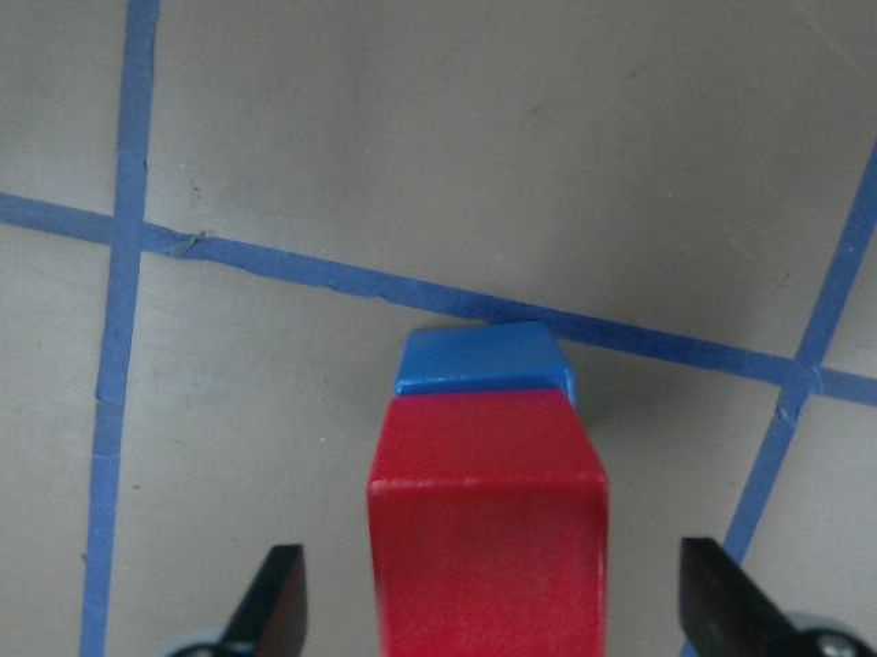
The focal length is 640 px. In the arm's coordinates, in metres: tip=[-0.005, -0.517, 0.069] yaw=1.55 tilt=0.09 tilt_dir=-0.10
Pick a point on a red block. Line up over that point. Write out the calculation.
Red block: pixel (488, 486)
Spot straight below the gripper: (488, 557)
Gap right in the image ≈ -0.002 m
Gap up in the image ≈ 0.030 m
Image right, in the arm's axes = (cos(yaw), sin(yaw)) = (cos(1.55), sin(1.55)) = (0.021, 1.000)
Image up, in the arm's axes = (-sin(yaw), cos(yaw)) = (-1.000, 0.021)
Move = gap right × image right + gap up × image up = -0.002 × (0.021, 1.000) + 0.030 × (-1.000, 0.021) = (-0.030, -0.001) m
Target = tip + move = (-0.005, -0.517) + (-0.030, -0.001) = (-0.035, -0.518) m
Length of the move = √((-0.030)² + (-0.001)²) = 0.030 m
Lined up before moving (within 0.02 m)? 0.030 ≥ 0.02, so no
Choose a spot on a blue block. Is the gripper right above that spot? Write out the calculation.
Blue block: pixel (500, 356)
Spot straight below the gripper: (488, 557)
Gap right in the image ≈ 0.006 m
Gap up in the image ≈ 0.043 m
Image right, in the arm's axes = (cos(yaw), sin(yaw)) = (cos(1.55), sin(1.55)) = (0.021, 1.000)
Image up, in the arm's axes = (-sin(yaw), cos(yaw)) = (-1.000, 0.021)
Move = gap right × image right + gap up × image up = 0.006 × (0.021, 1.000) + 0.043 × (-1.000, 0.021) = (-0.043, 0.007) m
Target = tip + move = (-0.005, -0.517) + (-0.043, 0.007) = (-0.048, -0.510) m
Length of the move = √((-0.043)² + 0.007²) = 0.044 m
Lined up (within 0.02 m)? 0.044 ≥ 0.02, so no
